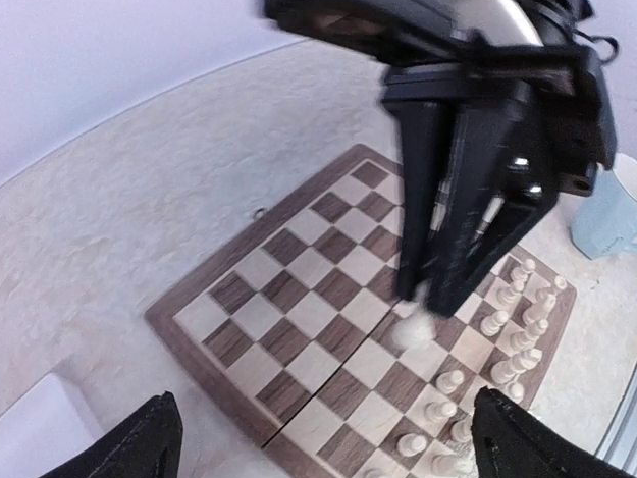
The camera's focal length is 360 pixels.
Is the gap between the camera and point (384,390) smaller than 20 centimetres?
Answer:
Nope.
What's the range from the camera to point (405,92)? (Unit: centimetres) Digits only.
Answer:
13.0
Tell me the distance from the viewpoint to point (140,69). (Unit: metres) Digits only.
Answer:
0.472
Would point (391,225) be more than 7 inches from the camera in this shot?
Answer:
Yep.
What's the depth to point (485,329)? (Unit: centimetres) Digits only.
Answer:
26.9
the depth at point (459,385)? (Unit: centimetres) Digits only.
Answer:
24.4
